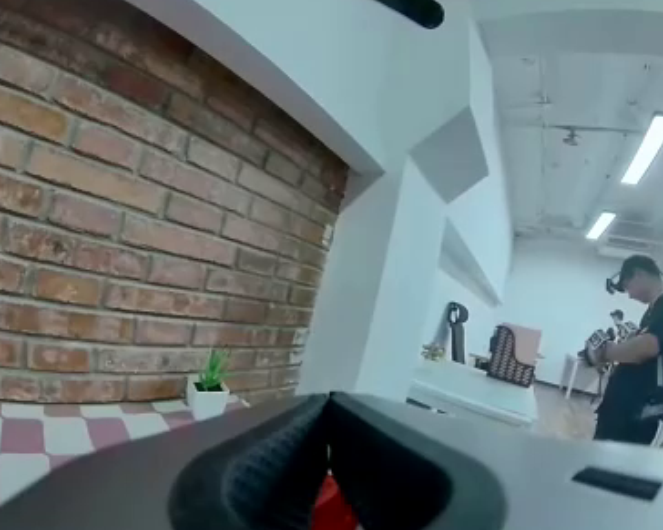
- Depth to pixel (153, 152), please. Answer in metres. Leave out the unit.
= 0.410
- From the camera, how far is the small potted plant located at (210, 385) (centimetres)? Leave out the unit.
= 49.2
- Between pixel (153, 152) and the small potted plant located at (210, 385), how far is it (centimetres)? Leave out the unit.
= 44.9
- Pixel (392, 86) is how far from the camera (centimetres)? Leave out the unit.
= 72.9
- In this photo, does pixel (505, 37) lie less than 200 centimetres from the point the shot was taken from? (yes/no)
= yes
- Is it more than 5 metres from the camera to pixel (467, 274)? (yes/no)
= no
